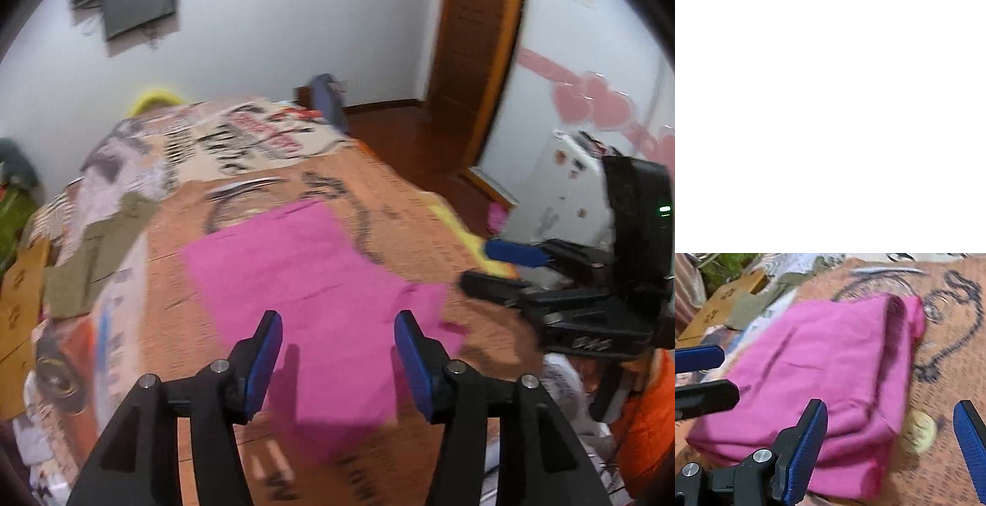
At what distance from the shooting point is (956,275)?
33.1cm

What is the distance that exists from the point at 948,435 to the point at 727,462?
179mm

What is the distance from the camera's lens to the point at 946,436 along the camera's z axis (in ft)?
0.63

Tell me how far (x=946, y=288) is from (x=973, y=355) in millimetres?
140

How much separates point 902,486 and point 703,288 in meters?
1.99

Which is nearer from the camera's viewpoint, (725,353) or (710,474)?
(710,474)

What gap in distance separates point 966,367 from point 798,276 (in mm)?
551

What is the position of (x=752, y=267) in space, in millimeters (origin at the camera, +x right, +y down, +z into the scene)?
(-415, -539, 1172)

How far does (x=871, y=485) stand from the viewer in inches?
5.98

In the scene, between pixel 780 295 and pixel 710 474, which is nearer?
pixel 710 474

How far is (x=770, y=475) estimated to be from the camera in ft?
0.26

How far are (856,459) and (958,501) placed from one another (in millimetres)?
77

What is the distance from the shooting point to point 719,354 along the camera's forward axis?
0.19 meters

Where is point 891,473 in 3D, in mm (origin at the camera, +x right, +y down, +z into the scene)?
(42, 71, 179)

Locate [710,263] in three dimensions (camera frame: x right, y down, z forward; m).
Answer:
(-0.908, -0.770, 1.583)

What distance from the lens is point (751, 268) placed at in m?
1.17

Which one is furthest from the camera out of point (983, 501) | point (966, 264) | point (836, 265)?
point (836, 265)

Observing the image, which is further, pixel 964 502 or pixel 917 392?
pixel 917 392

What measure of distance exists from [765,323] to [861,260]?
0.696 ft

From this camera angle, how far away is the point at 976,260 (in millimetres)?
325

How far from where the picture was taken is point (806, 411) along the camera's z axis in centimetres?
11.1

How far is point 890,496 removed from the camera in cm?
16.4

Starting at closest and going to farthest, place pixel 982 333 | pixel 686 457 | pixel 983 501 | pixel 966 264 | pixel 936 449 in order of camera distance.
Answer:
pixel 983 501
pixel 936 449
pixel 686 457
pixel 982 333
pixel 966 264
